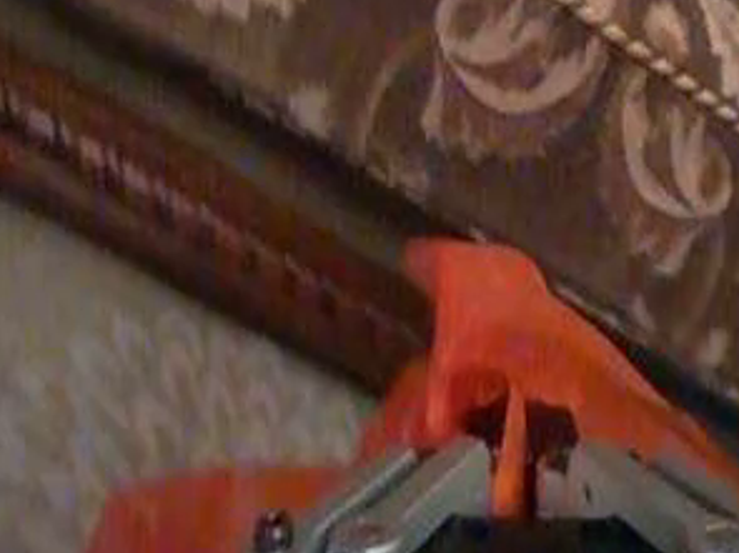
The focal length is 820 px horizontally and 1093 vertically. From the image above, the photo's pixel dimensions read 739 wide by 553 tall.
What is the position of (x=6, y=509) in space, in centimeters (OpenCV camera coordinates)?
(-25.9, 12.4, 64.4)

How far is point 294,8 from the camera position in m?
0.561

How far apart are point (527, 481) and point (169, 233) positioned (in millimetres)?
600

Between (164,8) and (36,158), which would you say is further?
(36,158)

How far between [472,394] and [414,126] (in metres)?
0.427

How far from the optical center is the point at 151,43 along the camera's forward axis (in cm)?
57.9

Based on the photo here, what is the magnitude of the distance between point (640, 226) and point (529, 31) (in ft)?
0.538

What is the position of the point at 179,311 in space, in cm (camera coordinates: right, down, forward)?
(-18.4, 2.3, 84.3)

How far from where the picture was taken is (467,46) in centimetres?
58.6

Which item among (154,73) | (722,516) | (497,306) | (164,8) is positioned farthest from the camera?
(154,73)

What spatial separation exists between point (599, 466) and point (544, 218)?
1.645 ft

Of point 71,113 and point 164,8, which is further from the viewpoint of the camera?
point 71,113

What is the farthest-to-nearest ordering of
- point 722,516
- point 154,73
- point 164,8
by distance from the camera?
point 154,73
point 164,8
point 722,516

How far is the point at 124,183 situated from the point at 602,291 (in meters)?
0.409

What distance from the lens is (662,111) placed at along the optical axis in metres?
0.624

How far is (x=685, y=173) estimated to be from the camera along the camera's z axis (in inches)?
25.38

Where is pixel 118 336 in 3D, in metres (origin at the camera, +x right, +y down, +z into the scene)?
(-0.225, 0.038, 0.789)

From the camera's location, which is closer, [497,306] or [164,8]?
[497,306]

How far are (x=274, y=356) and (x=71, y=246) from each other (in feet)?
0.696

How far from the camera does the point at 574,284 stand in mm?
667

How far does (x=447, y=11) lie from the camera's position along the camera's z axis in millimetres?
575

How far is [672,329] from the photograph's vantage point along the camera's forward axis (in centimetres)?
69.5

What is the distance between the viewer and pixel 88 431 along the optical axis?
71.8 centimetres
